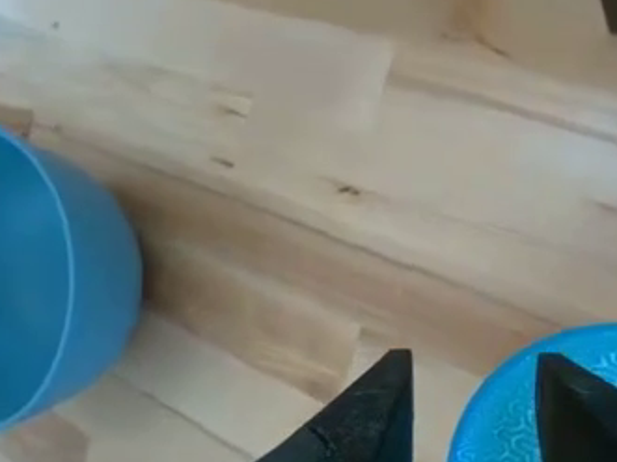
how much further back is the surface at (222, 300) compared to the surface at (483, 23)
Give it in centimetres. 7.1
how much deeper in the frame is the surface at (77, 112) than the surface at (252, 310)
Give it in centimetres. 8.1
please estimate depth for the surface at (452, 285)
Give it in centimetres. 26.5
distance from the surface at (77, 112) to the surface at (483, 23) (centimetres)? 25.8
